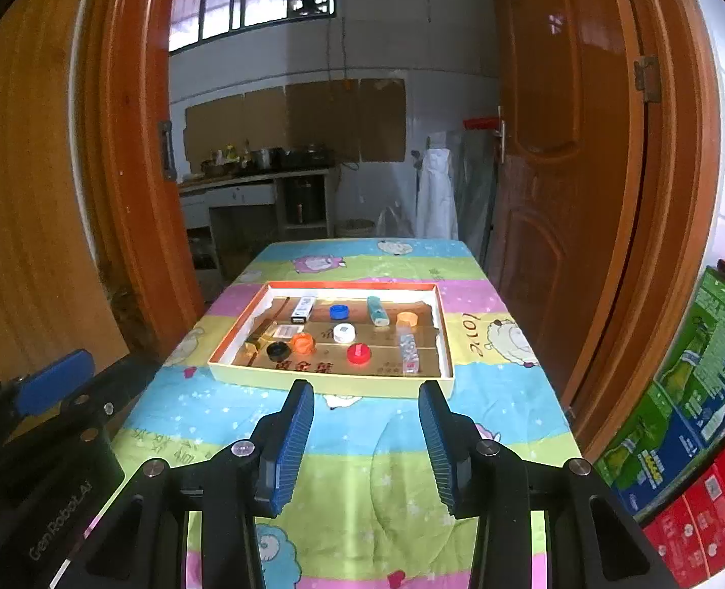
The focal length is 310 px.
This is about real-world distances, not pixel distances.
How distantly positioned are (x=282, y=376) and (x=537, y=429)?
0.297m

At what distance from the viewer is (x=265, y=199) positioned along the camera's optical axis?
1.857 m

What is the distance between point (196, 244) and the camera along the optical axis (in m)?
2.089

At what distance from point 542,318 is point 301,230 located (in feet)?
5.290

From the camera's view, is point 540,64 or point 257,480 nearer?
point 257,480

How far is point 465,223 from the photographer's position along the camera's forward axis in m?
1.809

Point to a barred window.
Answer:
(242,0)

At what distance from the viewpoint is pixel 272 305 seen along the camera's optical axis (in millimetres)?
538

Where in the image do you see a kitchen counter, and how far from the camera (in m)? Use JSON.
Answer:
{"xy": [253, 177], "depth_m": 1.775}

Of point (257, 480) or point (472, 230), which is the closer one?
point (257, 480)

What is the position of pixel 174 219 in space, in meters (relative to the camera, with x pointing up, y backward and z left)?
(0.124, -0.434, 0.305)

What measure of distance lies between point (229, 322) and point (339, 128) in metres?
2.069

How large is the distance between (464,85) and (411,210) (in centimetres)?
111.2

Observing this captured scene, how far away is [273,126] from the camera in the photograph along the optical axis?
82.52 inches

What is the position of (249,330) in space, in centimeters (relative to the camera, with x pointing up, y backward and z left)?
(-5.5, -46.2, 17.5)

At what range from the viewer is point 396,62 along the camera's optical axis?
185.1cm

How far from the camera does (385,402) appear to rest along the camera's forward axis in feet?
1.105

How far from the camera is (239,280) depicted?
64.3 cm
